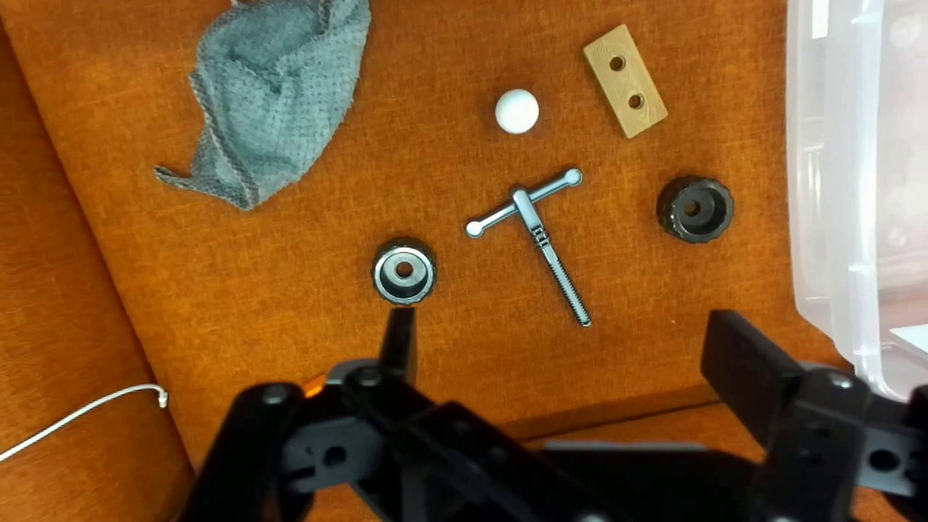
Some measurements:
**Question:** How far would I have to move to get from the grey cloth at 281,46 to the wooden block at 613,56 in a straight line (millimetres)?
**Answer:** I'd say 277 millimetres.

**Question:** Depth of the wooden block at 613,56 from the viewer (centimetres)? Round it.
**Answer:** It's roughly 45 centimetres from the lens.

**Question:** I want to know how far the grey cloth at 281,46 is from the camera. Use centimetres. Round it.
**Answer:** Somewhere near 44 centimetres.

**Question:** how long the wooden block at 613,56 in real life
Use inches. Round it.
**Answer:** Roughly 3 inches.

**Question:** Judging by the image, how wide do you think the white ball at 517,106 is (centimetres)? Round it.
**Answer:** I'd put it at 4 centimetres.

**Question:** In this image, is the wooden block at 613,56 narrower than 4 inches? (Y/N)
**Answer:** Y

